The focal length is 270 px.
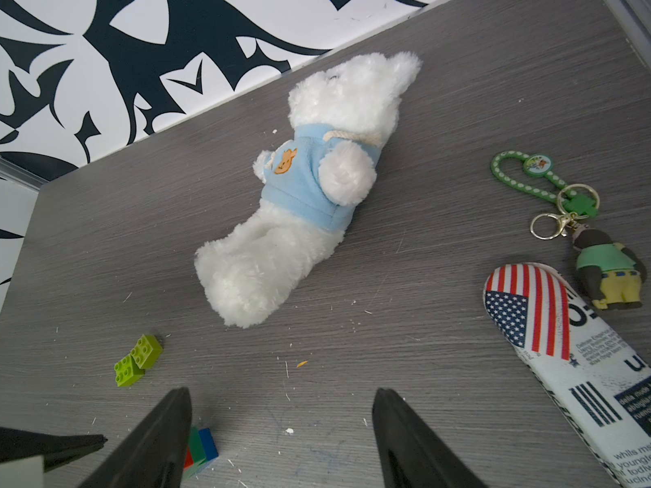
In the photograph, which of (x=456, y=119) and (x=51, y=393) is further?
(x=51, y=393)

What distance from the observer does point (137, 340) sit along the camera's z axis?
393mm

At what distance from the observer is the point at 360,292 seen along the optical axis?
0.317m

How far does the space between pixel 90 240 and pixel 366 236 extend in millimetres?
584

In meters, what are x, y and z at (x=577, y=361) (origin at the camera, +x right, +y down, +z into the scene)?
(0.177, 0.078, 0.224)

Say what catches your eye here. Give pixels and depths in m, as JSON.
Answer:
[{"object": "blue shirt", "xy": [303, 198], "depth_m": 0.270}, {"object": "flag-printed pouch", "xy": [570, 363], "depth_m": 0.224}]

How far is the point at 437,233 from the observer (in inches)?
12.37

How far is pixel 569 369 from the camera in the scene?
0.734ft

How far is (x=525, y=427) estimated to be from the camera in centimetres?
24.3

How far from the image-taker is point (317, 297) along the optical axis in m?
0.329

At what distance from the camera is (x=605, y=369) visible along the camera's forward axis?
0.219 meters

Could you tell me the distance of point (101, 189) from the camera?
578 millimetres

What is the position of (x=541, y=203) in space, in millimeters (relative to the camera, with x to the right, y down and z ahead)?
(203, -36, 296)

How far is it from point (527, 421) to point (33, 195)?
1094 millimetres

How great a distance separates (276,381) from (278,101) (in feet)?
1.360

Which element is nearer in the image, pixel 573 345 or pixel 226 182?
pixel 573 345

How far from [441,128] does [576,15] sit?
0.180 metres
